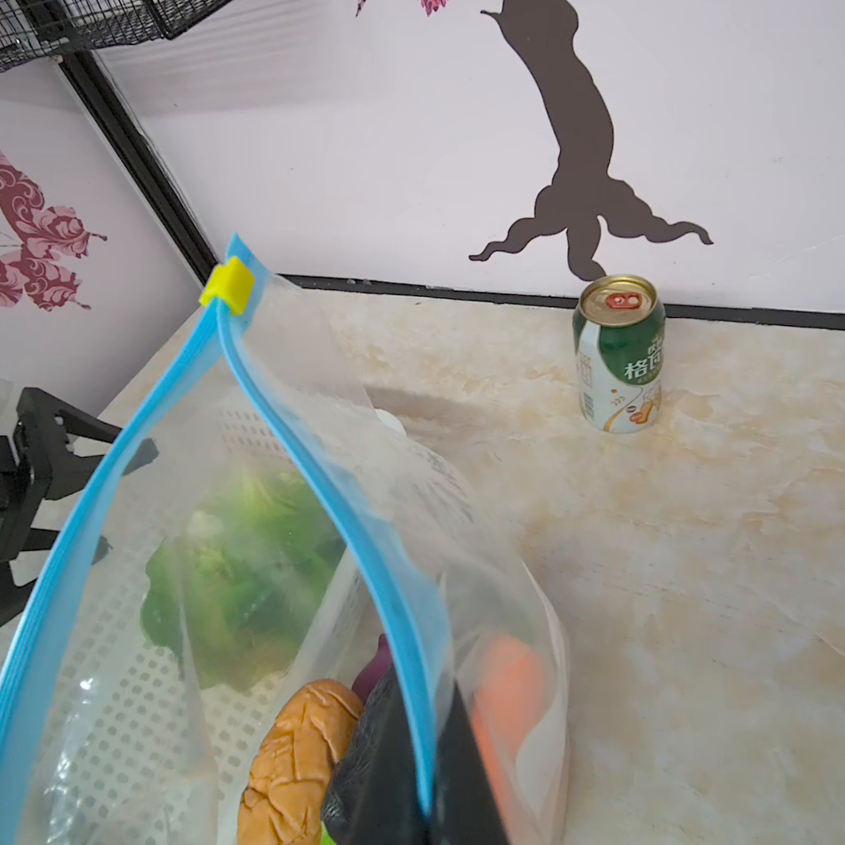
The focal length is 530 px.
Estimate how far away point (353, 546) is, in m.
0.09
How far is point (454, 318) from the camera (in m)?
0.61
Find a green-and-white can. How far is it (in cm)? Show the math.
Position in the image: (617, 319)
Edges: (618, 275), (618, 432)
Size in pixels = 432 - 275 = 157 px
Actual size ~ 11.7 cm
Depth = focal length * actual size / size in pixels = 530 * 11.7 / 157 = 39.5 cm
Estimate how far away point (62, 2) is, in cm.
59.1
